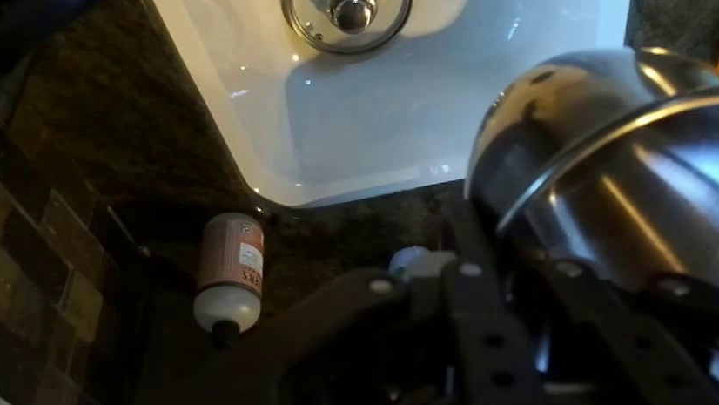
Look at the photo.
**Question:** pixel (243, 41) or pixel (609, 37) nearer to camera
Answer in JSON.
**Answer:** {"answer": "pixel (609, 37)"}

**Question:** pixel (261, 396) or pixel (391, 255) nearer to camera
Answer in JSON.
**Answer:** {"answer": "pixel (261, 396)"}

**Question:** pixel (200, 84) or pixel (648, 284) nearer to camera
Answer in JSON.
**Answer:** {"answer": "pixel (648, 284)"}

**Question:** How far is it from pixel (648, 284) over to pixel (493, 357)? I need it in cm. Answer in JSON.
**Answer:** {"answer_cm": 4.6}

